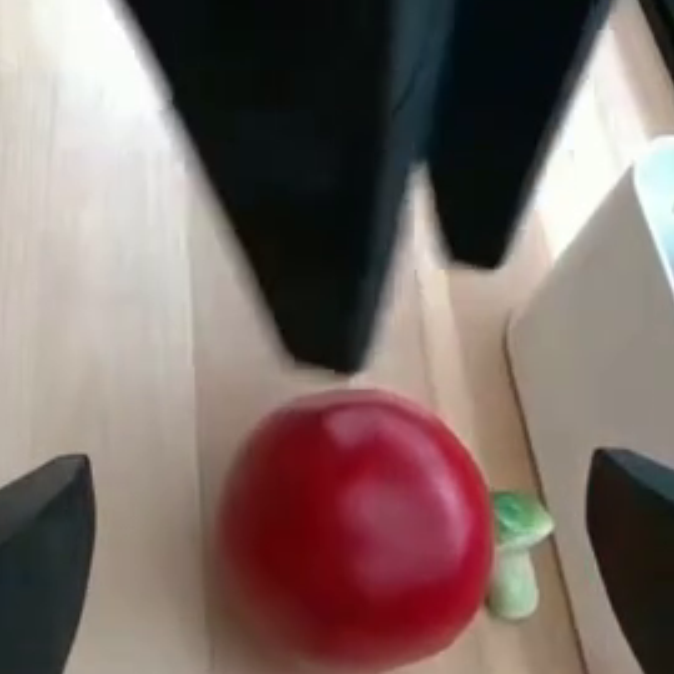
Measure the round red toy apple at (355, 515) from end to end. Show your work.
Physical size ≈ 6.4 cm
Endpoints: (355, 390), (355, 670)
Size in the image = 670 − 390 = 280 px
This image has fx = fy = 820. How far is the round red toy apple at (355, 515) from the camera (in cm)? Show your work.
Depth = focal length × physical size ÷ size in the image = 820 × 6.4 ÷ 280 = 18.7 cm
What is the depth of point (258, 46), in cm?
8.4
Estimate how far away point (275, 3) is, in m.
0.081
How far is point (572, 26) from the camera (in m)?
0.133
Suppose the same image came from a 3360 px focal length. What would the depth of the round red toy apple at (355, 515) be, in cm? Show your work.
Depth = focal length × physical size ÷ size in the image = 3360 × 6.4 ÷ 280 = 76.8 cm
